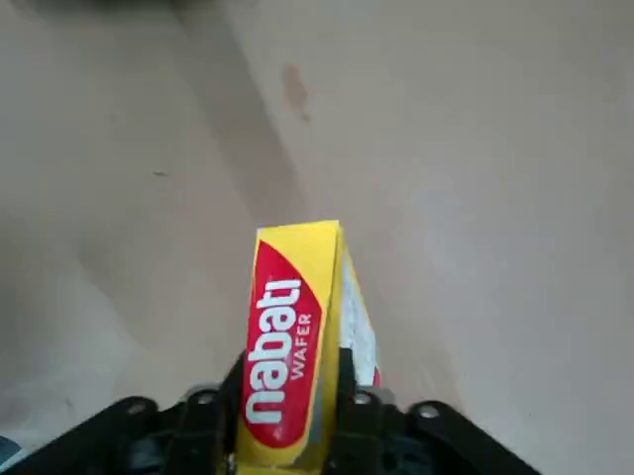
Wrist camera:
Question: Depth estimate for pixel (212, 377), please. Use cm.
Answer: 62.5 centimetres from the camera.

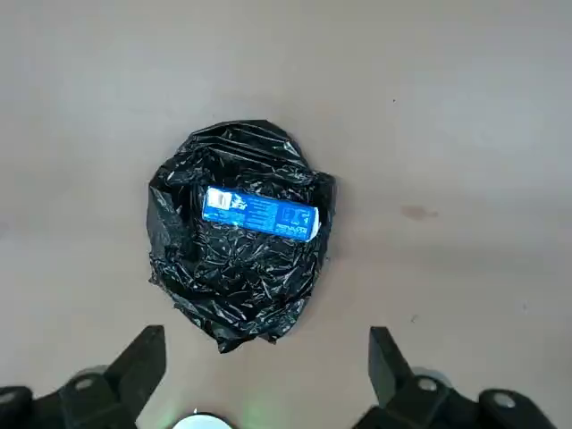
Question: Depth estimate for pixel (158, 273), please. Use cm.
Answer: 62.1 centimetres from the camera.

